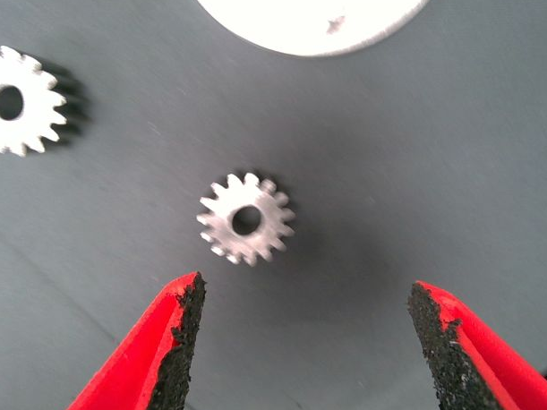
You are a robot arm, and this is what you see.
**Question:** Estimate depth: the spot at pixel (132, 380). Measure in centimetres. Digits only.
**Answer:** 6.5

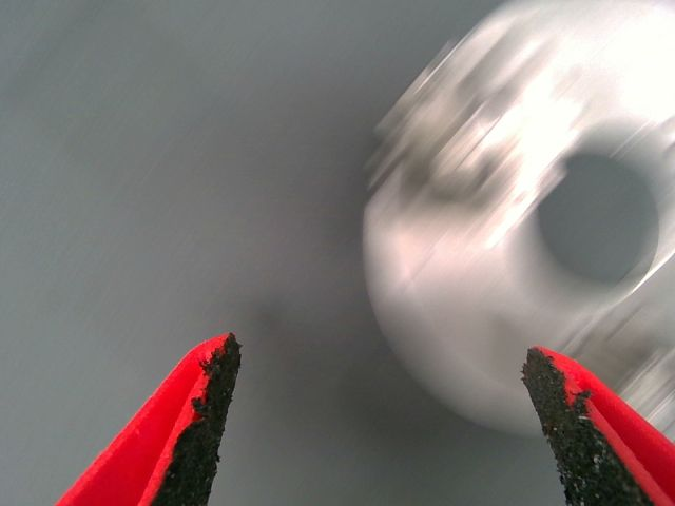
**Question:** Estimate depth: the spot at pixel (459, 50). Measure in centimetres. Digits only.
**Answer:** 11.4

